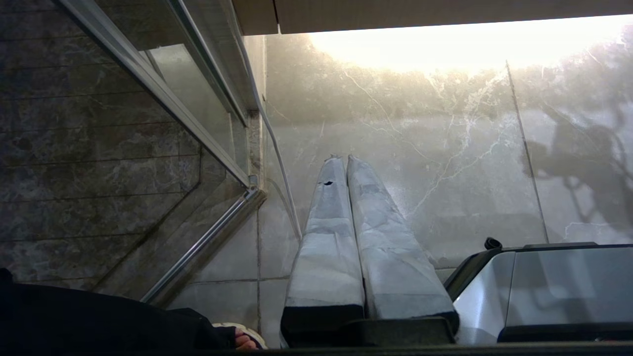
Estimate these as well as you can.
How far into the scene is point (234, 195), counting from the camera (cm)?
57.8 centimeters.

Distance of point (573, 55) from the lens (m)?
0.676 meters.

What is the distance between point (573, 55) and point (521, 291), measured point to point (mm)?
609 millimeters.

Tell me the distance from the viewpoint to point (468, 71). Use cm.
67.4 centimeters.

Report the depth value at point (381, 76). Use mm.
679 millimeters.

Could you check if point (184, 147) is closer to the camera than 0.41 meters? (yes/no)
No.

